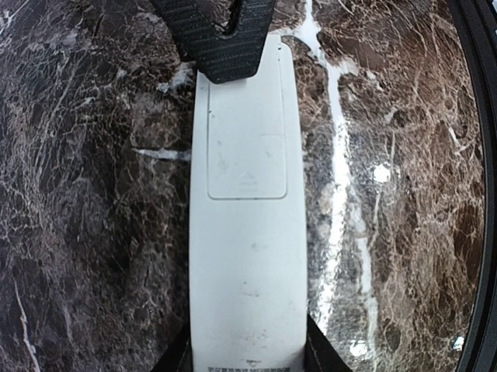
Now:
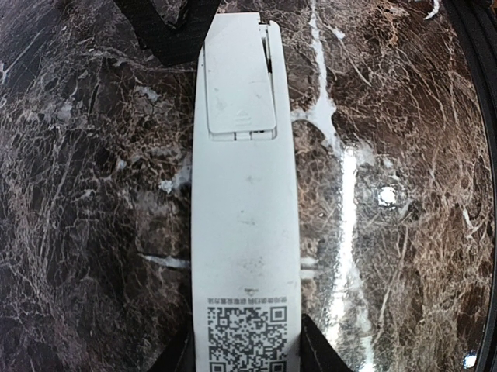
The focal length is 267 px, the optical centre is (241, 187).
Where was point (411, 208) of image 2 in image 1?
[397, 116]
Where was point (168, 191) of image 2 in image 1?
[164, 91]
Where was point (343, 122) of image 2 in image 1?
[328, 39]
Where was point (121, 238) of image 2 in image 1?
[116, 136]
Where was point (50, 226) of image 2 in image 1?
[48, 136]
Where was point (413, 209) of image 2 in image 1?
[398, 117]
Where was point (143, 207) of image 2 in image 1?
[140, 106]
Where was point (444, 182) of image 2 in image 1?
[428, 99]
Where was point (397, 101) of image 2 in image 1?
[378, 29]
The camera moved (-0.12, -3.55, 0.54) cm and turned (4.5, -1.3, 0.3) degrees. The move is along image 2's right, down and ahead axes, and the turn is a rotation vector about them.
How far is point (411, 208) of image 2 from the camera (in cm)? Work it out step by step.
Match in image 1: (397, 116)
Lens distortion: too large to triangulate
Depth by eye ≈ 10.5 cm
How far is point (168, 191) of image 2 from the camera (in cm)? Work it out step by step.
Match in image 1: (164, 91)
Lens distortion: too large to triangulate
Depth by eye ≈ 10.8 cm
